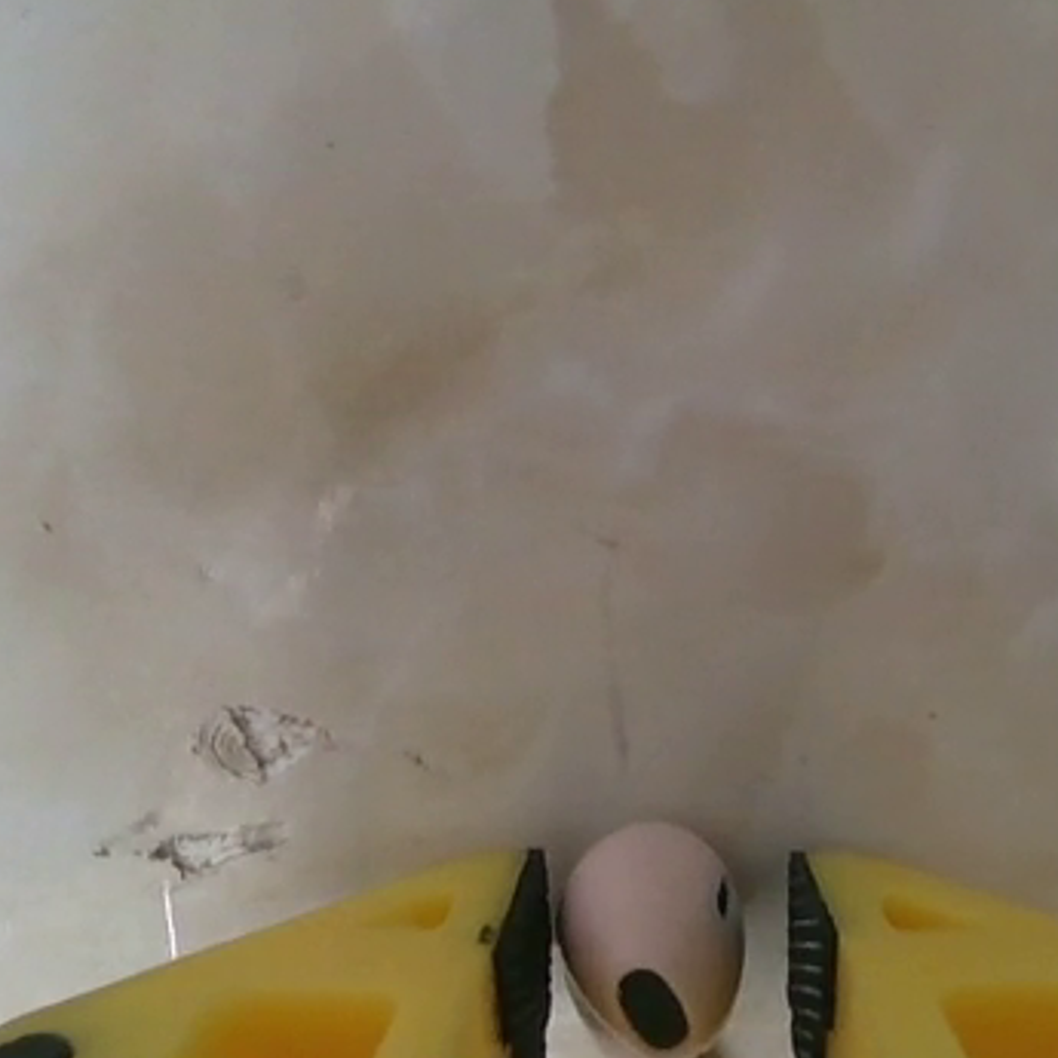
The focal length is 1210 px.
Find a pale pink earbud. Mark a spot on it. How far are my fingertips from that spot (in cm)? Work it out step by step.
Where the fingertips would meet: pixel (671, 910), depth: about 9.3 cm
Pale pink earbud: pixel (651, 918), depth: about 8.6 cm
Ahead = object depth - fingertip depth = 8.6 - 9.3 = -0.7 cm
Right of the fingertips: about -0.1 cm
Down from the fingertips: about -0.2 cm
Straight-line distance = sqrt(ahead^2 + right^2 + down^2) = sqrt((-0.7)^2 + (-0.1)^2 + (-0.2)^2) = 0.7 cm
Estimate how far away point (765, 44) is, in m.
0.077
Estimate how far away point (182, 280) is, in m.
0.085
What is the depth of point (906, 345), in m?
0.081
